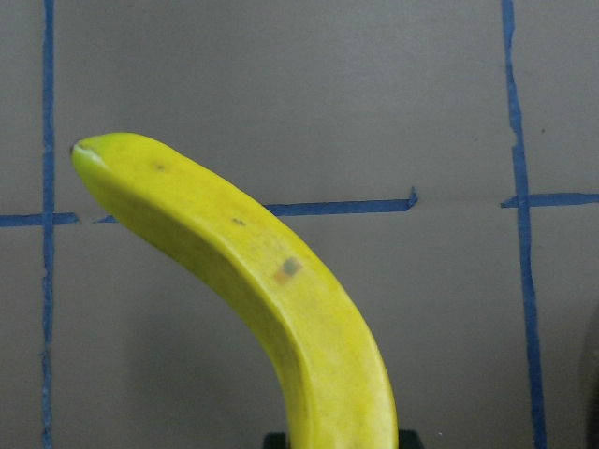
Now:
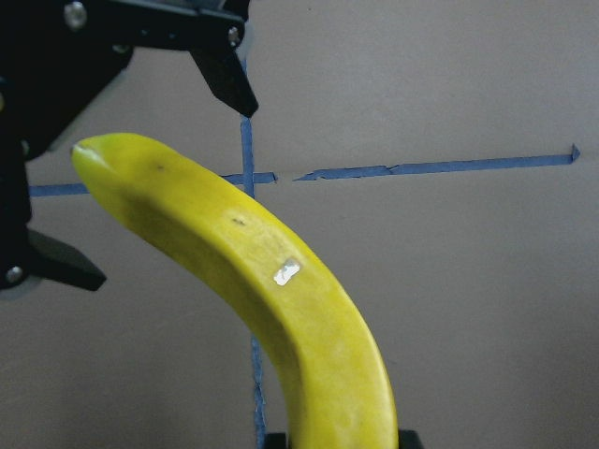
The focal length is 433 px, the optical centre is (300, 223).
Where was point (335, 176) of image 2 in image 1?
hidden
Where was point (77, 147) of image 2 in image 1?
moved
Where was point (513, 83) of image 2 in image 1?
[358, 105]
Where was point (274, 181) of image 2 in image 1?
[74, 222]
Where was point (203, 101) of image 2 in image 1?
[6, 127]
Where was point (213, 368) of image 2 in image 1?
[6, 410]
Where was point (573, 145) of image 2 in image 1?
[412, 188]
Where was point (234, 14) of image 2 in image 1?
moved
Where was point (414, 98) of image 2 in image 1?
[236, 125]
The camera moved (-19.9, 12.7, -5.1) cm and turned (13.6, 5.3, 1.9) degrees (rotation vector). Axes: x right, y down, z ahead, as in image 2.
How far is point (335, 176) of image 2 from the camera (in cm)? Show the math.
In image 1: hidden, so can't triangulate
Estimated depth ~ 38.9 cm
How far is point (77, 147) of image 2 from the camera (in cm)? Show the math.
In image 1: it moved, so can't triangulate
Estimated depth ~ 16.6 cm
